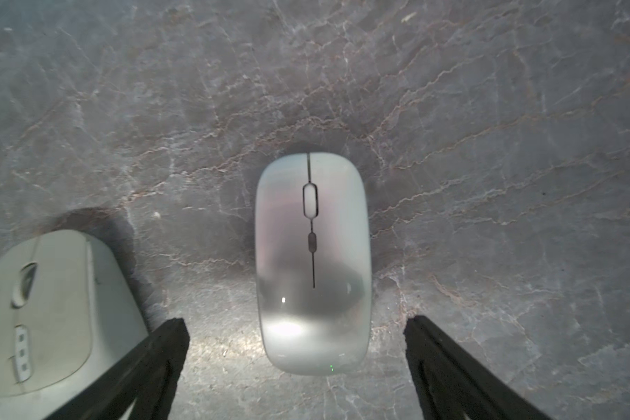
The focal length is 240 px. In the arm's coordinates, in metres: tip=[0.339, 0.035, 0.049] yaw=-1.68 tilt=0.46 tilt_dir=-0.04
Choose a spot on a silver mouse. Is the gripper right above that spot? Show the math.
Silver mouse: pixel (312, 262)
Going straight down, the gripper lands at: (299, 312)
Offset right in the picture ≈ 0.006 m
Offset up in the picture ≈ 0.025 m
Picture right, in the arm's axes = (cos(yaw), sin(yaw)) = (cos(-1.68), sin(-1.68)) = (-0.109, -0.994)
Picture up, in the arm's axes = (-sin(yaw), cos(yaw)) = (0.994, -0.109)
Move = offset right × picture right + offset up × picture up = 0.006 × (-0.109, -0.994) + 0.025 × (0.994, -0.109) = (0.024, -0.009) m
Target = tip + move = (0.339, 0.035) + (0.024, -0.009) = (0.363, 0.026) m
Distance to move = √(0.024² + (-0.009)²) = 0.026 m
Lined up (within 0.02 m)? 0.026 ≥ 0.02, so no
